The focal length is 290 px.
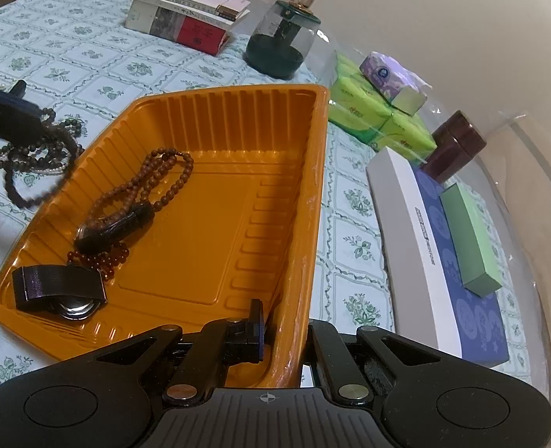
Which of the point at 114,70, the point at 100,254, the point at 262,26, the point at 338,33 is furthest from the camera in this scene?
the point at 338,33

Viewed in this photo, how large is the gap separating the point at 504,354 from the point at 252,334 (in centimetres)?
49.2

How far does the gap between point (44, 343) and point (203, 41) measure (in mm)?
566

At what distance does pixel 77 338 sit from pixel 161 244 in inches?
3.84

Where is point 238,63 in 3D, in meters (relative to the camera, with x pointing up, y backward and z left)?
(0.319, -0.515, 0.070)

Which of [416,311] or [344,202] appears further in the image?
[344,202]

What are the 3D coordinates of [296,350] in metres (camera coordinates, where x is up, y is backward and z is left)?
(-0.043, -0.094, -0.007)

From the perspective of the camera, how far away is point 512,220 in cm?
102.7

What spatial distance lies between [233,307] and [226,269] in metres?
0.030

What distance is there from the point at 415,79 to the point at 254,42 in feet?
1.105

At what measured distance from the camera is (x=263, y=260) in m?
0.202

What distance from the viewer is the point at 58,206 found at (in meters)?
0.180

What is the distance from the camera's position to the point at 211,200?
0.245 m

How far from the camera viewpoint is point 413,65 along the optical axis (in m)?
1.160

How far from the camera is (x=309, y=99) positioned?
0.244 m

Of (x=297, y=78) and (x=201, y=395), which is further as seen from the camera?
(x=297, y=78)

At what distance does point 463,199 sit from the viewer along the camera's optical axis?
42.1 cm

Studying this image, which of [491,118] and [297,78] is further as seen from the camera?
[491,118]

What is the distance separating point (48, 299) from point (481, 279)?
490mm

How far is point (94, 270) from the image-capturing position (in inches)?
7.30

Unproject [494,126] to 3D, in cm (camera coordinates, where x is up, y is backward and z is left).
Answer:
(56.9, -125.7, -125.2)

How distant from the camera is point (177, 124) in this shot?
28.2cm

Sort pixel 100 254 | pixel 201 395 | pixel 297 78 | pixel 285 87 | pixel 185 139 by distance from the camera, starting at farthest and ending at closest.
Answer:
pixel 297 78, pixel 185 139, pixel 285 87, pixel 100 254, pixel 201 395
